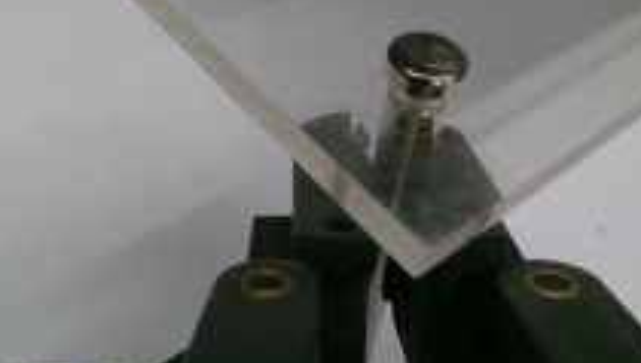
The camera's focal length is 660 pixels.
The photo places the spot at (593, 294) at a depth of 7.1 centimetres.
The photo places the spot at (114, 205) at a depth of 12.7 centimetres.
The photo places the spot at (117, 309) at a depth of 11.6 centimetres.
